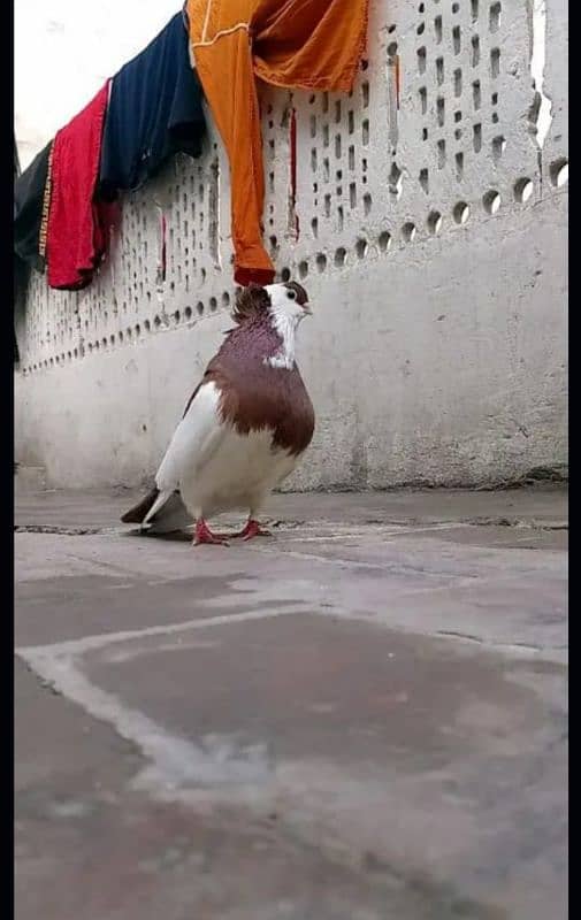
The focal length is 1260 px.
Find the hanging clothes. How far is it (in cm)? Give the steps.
Location: (76, 200)
Edge pixels: (69, 290), (106, 83)
Size in pixels = sqrt((106 - 69)^2 + (290 - 83)^2) = 210 px
Physical size: about 76.2 cm
Distance = focal length * physical size / size in pixels = 1260 * 76.2 / 210 = 457.2 cm
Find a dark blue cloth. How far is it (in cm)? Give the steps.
Location: (152, 112)
Edge pixels: (113, 197), (182, 15)
Size in pixels = sqrt((182 - 113)^2 + (197 - 15)^2) = 195 px
Physical size: about 59.1 cm
Distance = focal length * physical size / size in pixels = 1260 * 59.1 / 195 = 381.9 cm
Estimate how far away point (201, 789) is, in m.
1.057
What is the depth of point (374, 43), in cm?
304.7
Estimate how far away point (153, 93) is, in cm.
378.9
